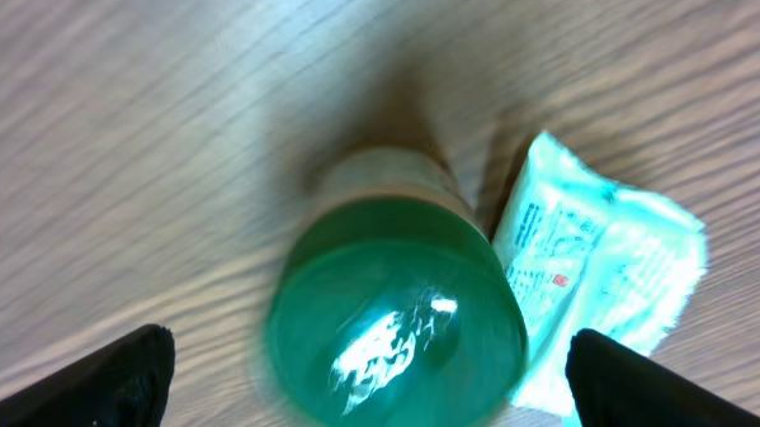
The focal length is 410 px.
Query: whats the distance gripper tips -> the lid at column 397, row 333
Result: I'd put it at 1.2 cm.
